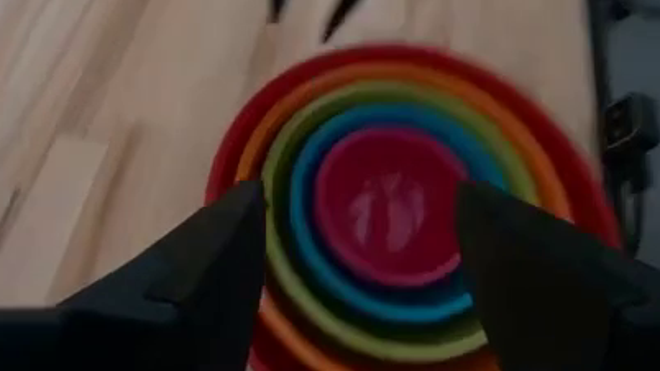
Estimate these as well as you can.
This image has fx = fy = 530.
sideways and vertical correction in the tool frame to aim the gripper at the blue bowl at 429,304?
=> right: 56 mm, down: 170 mm
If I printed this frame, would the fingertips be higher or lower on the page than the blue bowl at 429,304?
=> higher
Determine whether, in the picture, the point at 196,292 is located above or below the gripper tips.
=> below
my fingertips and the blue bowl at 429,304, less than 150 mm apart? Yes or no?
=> no
